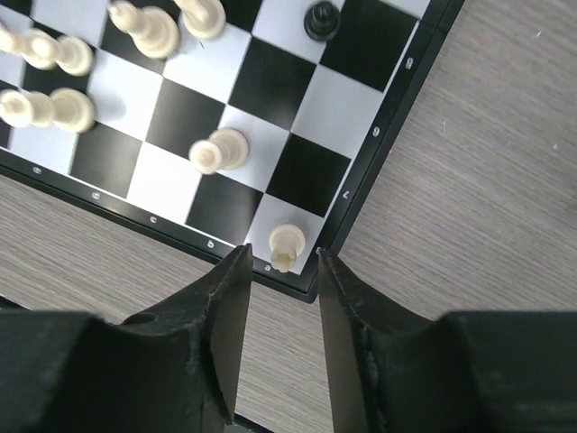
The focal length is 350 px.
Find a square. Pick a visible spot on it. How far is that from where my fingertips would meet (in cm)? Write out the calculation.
Where the fingertips would meet: at (283, 258), depth: about 14.9 cm
Square: at (273, 78), depth: about 15.6 cm
Forward = object depth - fingertip depth = 15.6 - 14.9 = 0.7 cm
Right of the fingertips: about -0.4 cm
Down from the fingertips: about -7.9 cm
Distance = sqrt(forward^2 + right^2 + down^2) = sqrt(0.7^2 + (-0.4)^2 + (-7.9)^2) = 7.9 cm
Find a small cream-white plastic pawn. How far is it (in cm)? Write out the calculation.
Pixel: (287, 241)
Edges: (269, 239), (299, 254)
Apparent size = sqrt((299 - 269)^2 + (254 - 239)^2) = 34 px
True size: about 1.6 cm
Distance = focal length * true size / apparent size = 350 * 1.6 / 34 = 16.5 cm
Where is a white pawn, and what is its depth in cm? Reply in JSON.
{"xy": [225, 149], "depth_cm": 13.8}
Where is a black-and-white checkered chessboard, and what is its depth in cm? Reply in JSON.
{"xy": [319, 108], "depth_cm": 15.8}
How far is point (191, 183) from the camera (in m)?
0.172
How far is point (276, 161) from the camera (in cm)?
16.6
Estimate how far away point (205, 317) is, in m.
0.078
